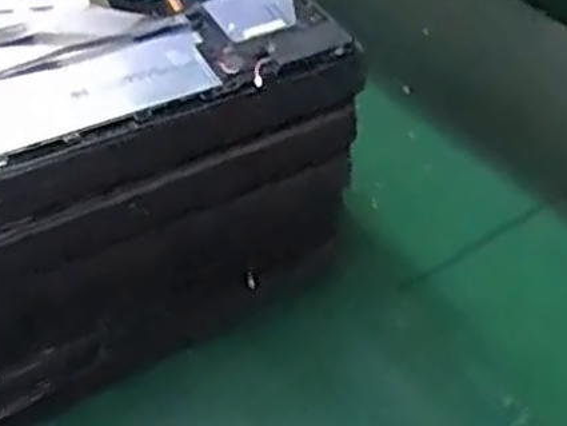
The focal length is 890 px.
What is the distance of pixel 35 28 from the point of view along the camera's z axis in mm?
425

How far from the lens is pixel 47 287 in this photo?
390mm

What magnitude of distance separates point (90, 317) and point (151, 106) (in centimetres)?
10.5

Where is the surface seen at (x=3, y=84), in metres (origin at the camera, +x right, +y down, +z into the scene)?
(-0.127, -0.058, 0.397)

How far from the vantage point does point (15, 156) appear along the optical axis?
1.170ft

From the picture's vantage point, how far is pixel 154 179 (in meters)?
0.380

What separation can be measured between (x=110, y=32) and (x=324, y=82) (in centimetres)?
10.7

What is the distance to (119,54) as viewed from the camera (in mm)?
410

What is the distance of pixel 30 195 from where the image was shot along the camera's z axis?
0.360 meters

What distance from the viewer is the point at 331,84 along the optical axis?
40.6cm

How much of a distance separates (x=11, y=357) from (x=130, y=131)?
12.1 centimetres

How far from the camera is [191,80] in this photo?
390 mm

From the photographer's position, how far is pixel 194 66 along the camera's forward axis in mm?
399

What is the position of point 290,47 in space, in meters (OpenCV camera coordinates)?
(0.003, -0.075, 0.402)

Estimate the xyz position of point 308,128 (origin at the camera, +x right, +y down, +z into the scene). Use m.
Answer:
(0.011, -0.039, 0.407)
